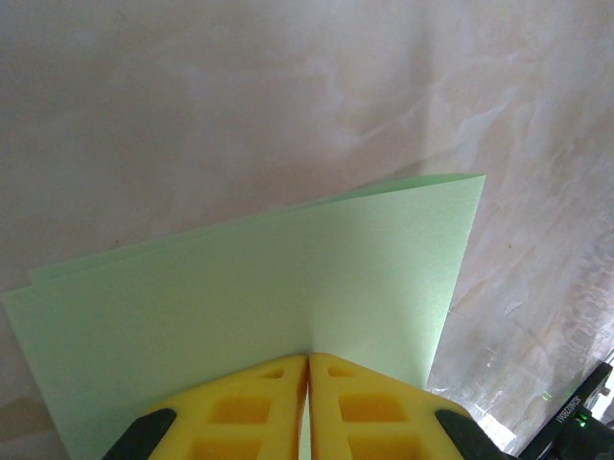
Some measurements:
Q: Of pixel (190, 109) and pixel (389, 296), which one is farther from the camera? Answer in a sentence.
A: It would be pixel (389, 296).
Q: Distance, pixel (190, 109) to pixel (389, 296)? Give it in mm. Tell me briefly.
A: 69mm or so.
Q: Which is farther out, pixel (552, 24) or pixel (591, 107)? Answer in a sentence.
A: Pixel (591, 107) sits farther back.
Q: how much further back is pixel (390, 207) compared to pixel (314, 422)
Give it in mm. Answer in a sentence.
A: The gap is 24mm.
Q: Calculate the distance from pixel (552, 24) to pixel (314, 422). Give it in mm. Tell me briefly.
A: Somewhere around 116mm.
